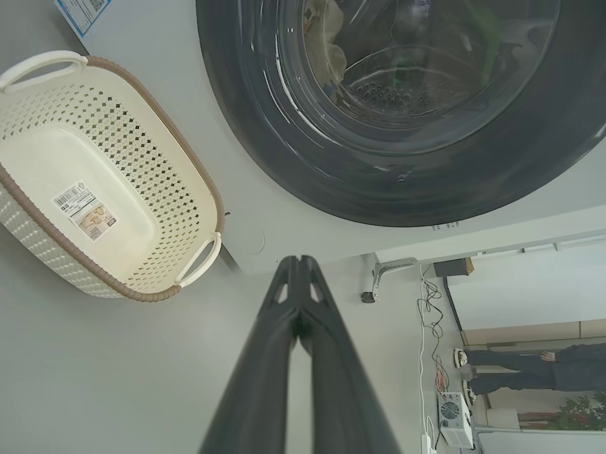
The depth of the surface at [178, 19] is 0.408 metres.
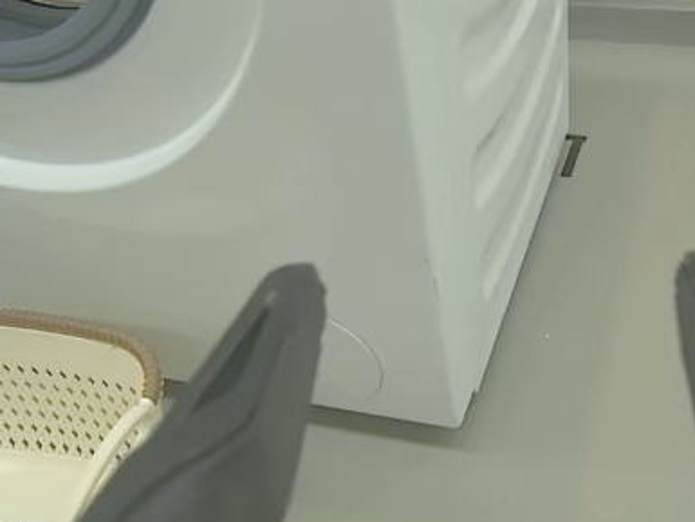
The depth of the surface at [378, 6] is 0.459 metres.
